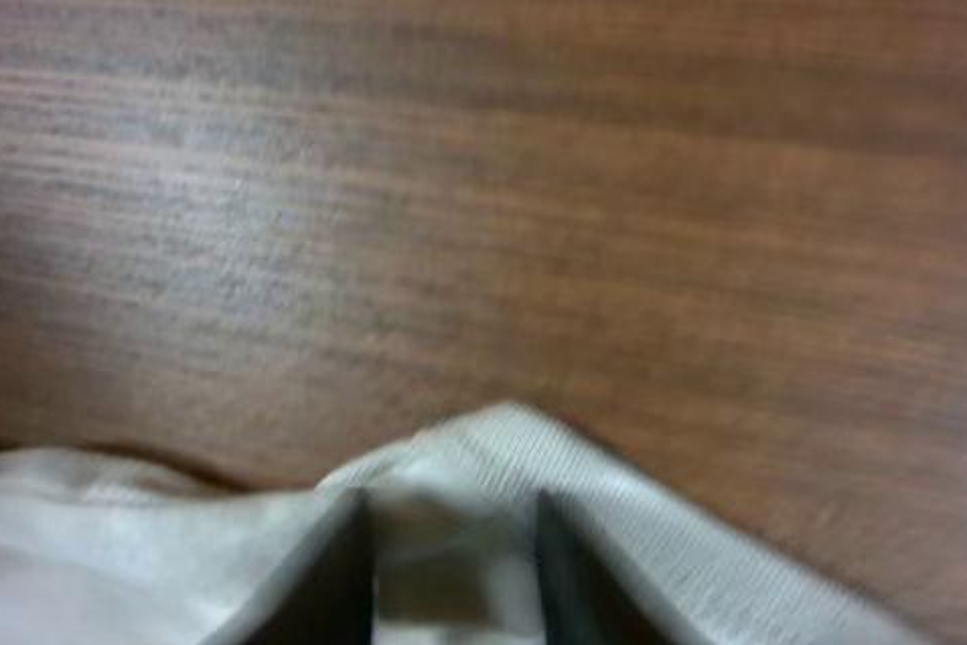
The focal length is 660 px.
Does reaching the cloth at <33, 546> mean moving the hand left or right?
left
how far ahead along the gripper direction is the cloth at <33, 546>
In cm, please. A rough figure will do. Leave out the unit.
2
